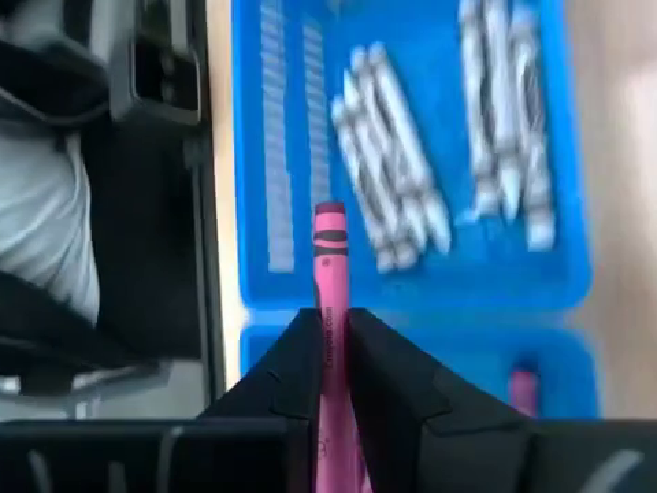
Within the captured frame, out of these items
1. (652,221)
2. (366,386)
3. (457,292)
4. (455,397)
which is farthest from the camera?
(457,292)

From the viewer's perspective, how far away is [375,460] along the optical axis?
84 millimetres

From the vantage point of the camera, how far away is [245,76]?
0.174m

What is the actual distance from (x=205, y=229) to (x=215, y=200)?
0.018m

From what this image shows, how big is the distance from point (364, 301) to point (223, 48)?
0.591ft

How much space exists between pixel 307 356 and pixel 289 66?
0.499 ft

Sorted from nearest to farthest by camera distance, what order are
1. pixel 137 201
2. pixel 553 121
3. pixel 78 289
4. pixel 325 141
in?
pixel 553 121
pixel 325 141
pixel 137 201
pixel 78 289

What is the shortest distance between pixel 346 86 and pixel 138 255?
197 millimetres

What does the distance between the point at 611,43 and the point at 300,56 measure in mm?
117

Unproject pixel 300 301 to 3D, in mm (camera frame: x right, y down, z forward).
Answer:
(-11, 21, 168)

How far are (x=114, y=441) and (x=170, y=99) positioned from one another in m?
0.241

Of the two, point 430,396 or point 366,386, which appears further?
point 366,386

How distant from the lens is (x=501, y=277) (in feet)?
0.529

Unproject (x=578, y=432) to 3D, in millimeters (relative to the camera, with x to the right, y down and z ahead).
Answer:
(20, 15, 36)

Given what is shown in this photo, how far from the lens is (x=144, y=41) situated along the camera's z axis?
0.235m

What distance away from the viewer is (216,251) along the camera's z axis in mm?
256

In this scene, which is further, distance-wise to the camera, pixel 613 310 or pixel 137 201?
pixel 137 201

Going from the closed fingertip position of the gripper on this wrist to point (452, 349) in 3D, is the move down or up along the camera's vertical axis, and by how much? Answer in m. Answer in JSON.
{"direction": "down", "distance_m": 0.020}

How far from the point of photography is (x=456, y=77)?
0.178m

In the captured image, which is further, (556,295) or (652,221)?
(652,221)

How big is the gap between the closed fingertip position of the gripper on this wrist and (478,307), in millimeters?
36

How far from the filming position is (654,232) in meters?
0.142

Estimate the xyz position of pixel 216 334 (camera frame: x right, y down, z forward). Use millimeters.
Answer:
(-64, 51, 251)

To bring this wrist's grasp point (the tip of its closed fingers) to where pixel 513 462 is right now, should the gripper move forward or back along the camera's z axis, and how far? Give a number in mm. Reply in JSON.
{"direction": "back", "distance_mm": 67}

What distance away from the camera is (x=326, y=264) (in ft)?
0.343

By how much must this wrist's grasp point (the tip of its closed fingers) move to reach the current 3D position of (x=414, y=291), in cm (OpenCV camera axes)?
(3.1, -0.1, 6.9)

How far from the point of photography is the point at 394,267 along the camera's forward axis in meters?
0.182
